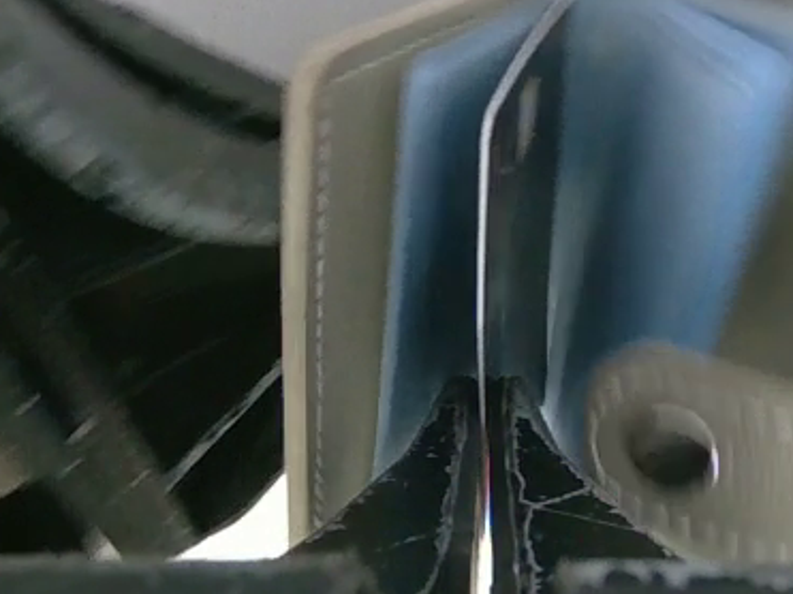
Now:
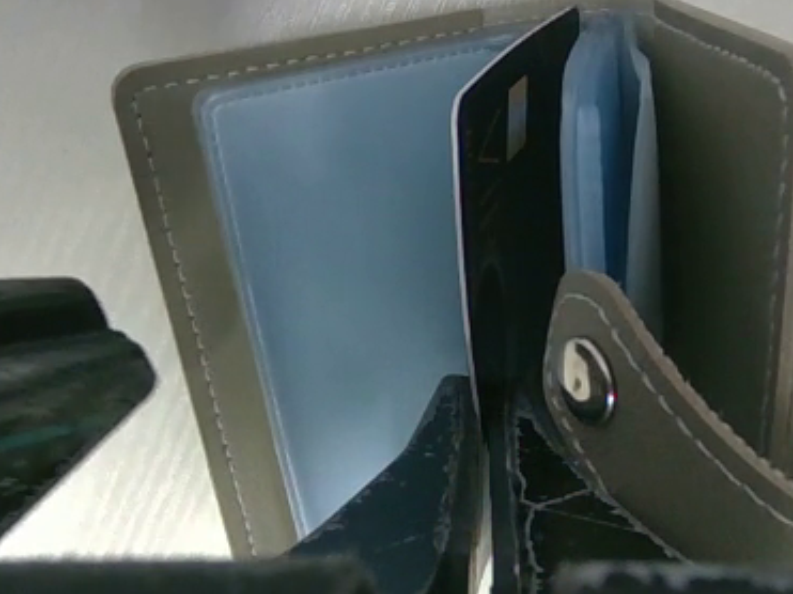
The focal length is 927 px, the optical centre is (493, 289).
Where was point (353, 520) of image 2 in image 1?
on the gripper
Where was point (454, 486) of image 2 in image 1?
on the gripper
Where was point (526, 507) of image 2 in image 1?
on the gripper
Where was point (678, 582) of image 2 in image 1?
on the gripper
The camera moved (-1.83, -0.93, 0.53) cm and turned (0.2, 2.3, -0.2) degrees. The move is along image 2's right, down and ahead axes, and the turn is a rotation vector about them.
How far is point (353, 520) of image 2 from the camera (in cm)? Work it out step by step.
In image 1: it moves with the camera, so can't triangulate
Depth ≈ 8.8 cm
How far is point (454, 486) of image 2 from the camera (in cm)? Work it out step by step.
In image 1: it moves with the camera, so can't triangulate
Depth ≈ 9.8 cm
